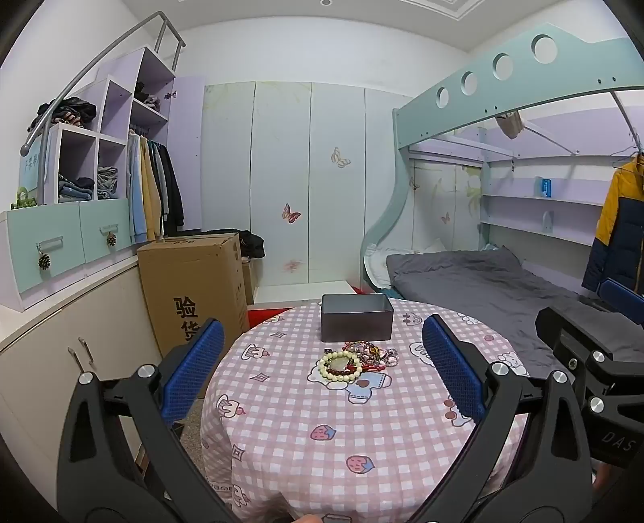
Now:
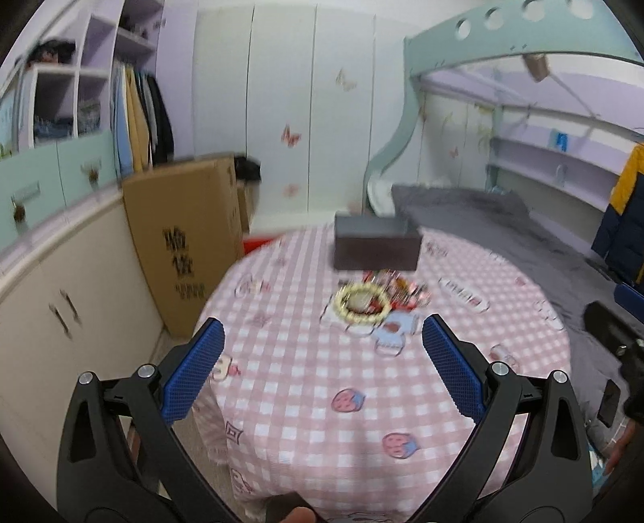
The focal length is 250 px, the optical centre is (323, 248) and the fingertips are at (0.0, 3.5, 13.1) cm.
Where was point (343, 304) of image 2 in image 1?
[326, 367]
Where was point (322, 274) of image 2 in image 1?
[311, 344]
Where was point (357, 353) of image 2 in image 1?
[333, 401]
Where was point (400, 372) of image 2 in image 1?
[365, 415]
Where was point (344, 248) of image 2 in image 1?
[328, 323]
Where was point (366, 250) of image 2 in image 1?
[347, 324]
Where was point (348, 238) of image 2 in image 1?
[332, 314]
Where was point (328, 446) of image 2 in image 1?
[306, 461]
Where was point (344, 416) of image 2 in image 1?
[319, 443]
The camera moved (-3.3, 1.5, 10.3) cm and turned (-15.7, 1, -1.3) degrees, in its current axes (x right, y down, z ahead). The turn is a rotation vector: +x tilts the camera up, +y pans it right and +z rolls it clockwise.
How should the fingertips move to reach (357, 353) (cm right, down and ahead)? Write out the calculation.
Match in image 1: (333, 401)
Lens distortion: too large to triangulate
Depth ~ 25.3 cm
Right of the camera ~ 3.7 cm
Down from the camera ~ 11.5 cm
From the fingertips = (right, down, depth) - fingertips = (3.7, 11.5, 25.3) - (0.0, 3.5, 13.1) = (3.7, 8.0, 12.2) cm
Between the fingers? no
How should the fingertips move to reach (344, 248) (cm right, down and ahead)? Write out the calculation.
Match in image 1: (328, 323)
Lens distortion: small
Without the rotation = (328, 323) rotated by (15.7, -1, 1.3) degrees = (323, 252)
Parallax in x = 323 - 344 = -21 px
Pixels from centre = 323 - 323 = 0 px
Depth = (focal length * move right - pixels from centre * move ahead) / parallax = (250 * (-3.3) - 0 * 10.3) / (-21) = (-825 - 0) / (-21) = -825 / (-21) = 39.3 cm
Right of the camera = (x - centre x) * depth / focal length = (344 - 323) * 39.3 / 250 = 3.3 cm
Down from the camera = (y - centre y) * depth / focal length = (248 - 248) * 39.3 / 250 = 0.0 cm
From the fingertips = (right, down, depth) - fingertips = (3.3, 0.0, 39.3) - (0.0, 3.5, 13.1) = (3.3, -3.5, 26.2) cm
Between the fingers? no
